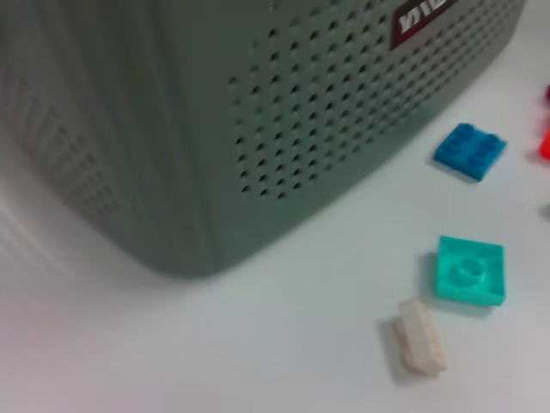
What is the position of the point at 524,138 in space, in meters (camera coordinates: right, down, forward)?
(0.164, -0.046, 0.340)

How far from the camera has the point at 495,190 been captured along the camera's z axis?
313 millimetres

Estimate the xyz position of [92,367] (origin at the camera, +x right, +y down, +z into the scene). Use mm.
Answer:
(-85, 76, 253)

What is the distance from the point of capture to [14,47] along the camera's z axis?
19.2 centimetres

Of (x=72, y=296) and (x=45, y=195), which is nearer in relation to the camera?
(x=72, y=296)

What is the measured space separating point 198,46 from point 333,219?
0.16 meters

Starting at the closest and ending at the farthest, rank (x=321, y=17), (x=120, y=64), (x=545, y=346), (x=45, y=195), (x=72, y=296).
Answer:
(x=120, y=64), (x=321, y=17), (x=545, y=346), (x=72, y=296), (x=45, y=195)

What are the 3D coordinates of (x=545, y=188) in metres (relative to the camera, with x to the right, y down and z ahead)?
(0.163, -0.013, 0.313)

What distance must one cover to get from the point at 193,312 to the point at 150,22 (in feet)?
0.52

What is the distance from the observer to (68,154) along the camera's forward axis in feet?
0.76

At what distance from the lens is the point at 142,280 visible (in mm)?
284

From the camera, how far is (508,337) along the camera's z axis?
0.829 ft

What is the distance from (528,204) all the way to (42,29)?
266mm

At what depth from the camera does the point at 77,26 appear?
0.508 ft

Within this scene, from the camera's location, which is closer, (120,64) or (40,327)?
(120,64)

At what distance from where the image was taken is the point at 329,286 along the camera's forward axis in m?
0.28

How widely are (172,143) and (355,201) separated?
0.492ft

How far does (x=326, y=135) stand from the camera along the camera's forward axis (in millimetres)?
255

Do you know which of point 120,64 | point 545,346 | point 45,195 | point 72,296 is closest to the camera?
point 120,64

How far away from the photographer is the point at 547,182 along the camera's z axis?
1.034 feet

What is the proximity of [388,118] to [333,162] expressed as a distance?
4.2 cm

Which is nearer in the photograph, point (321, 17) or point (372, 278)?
point (321, 17)

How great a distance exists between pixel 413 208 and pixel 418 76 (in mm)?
75
